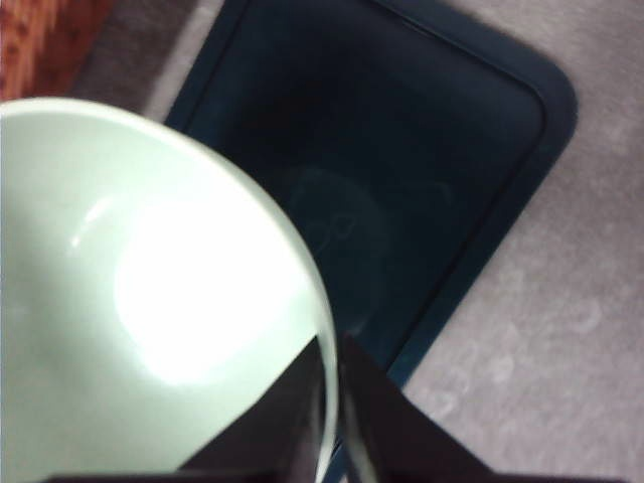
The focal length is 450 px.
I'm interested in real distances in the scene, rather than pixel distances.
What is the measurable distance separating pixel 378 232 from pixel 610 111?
105 millimetres

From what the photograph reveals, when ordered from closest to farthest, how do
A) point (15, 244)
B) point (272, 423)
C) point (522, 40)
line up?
point (272, 423) < point (15, 244) < point (522, 40)

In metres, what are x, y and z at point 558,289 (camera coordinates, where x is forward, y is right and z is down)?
(0.195, 0.097, 0.021)

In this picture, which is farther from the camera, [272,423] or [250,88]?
[250,88]

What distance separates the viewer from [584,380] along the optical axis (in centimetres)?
19.7

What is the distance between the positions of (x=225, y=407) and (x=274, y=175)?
0.327 feet

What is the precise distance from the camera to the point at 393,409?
0.276 feet

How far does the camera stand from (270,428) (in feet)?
0.255

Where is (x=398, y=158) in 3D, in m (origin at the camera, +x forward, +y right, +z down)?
(0.196, 0.029, -0.035)

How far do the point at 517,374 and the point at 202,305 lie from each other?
13.8 centimetres

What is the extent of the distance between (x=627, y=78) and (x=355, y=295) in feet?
0.465

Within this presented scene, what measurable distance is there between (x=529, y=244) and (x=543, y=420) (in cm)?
7.8

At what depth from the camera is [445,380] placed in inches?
8.10

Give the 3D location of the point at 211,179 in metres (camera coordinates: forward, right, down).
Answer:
(0.138, -0.036, -0.018)

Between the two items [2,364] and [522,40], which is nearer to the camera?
[2,364]

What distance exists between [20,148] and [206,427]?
10.2cm

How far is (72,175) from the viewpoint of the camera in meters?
0.139

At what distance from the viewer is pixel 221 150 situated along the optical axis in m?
0.207

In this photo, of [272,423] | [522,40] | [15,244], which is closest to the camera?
[272,423]

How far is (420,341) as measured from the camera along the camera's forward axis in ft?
0.656

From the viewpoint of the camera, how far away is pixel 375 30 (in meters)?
0.192

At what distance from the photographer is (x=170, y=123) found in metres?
0.210
